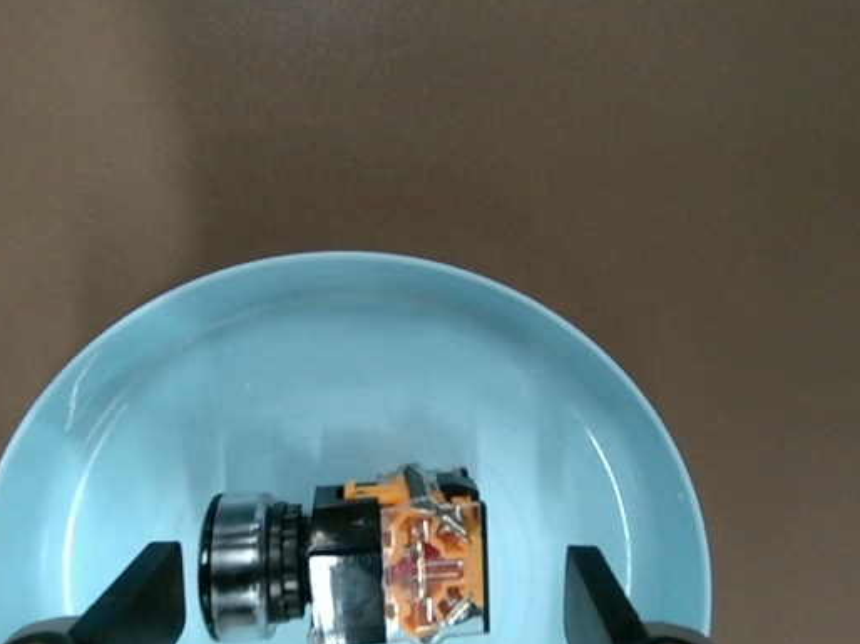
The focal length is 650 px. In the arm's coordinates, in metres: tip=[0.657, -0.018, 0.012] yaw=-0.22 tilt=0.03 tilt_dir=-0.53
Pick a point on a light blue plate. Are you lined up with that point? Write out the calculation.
Light blue plate: pixel (285, 375)
Going straight down, the gripper lands at: (374, 581)
Error right in the picture ≈ -0.022 m
Error up in the picture ≈ 0.052 m
Picture right, in the arm's axes = (cos(yaw), sin(yaw)) = (cos(-0.22), sin(-0.22)) = (0.976, -0.218)
Picture up, in the arm's axes = (-sin(yaw), cos(yaw)) = (0.218, 0.976)
Move = error right · picture right + error up · picture up = -0.022 · (0.976, -0.218) + 0.052 · (0.218, 0.976) = (-0.010, 0.056) m
New position = tip + move = (0.657, -0.018) + (-0.010, 0.056) = (0.647, 0.038) m
Length of the move = √((-0.010)² + 0.056²) = 0.057 m
Lined up (within 0.02 m)? 0.057 ≥ 0.02, so no
